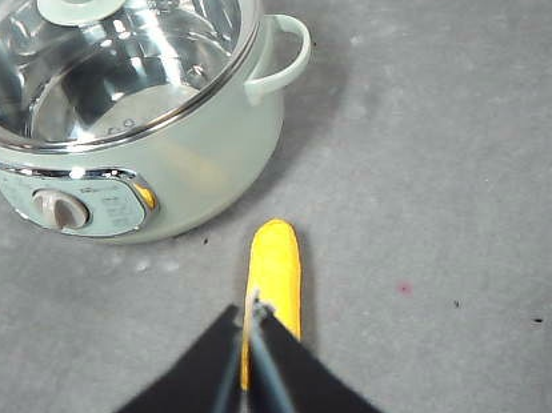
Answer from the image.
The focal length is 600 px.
Query: From the tips of the fingers, how far forward along the approach axis is the pot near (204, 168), in inches? Just the number.
Result: 11.1
Query: How far away from the viewer does the corn sit, in inches? Just the number.
Result: 16.4
Query: left or right to line up w/ the pot?
Result: left
Query: Relative to my fingertips, how far to the side is the corn, in inches? Just the number. Count right as positive.
Result: +0.7
